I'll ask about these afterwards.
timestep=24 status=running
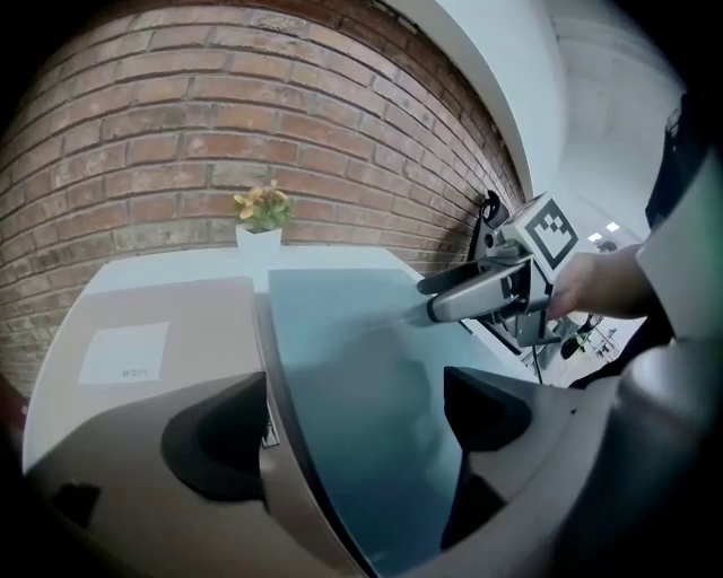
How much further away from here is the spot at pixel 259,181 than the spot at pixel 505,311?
136 millimeters

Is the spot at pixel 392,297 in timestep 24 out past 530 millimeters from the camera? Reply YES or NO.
NO

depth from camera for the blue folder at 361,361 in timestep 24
140 millimeters

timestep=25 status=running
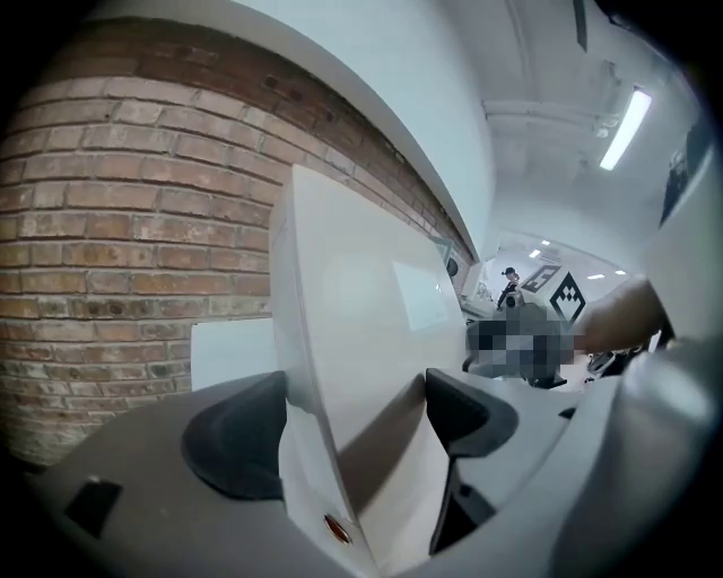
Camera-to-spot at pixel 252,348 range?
330 millimeters

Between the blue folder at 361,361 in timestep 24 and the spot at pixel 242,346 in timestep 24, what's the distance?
98 millimeters

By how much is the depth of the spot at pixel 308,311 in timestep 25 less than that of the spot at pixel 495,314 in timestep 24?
121 millimeters

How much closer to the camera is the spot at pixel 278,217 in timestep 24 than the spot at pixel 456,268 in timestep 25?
1059 millimeters

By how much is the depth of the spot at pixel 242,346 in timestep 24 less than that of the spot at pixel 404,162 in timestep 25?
555 millimeters

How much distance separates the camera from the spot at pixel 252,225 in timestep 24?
266 millimeters

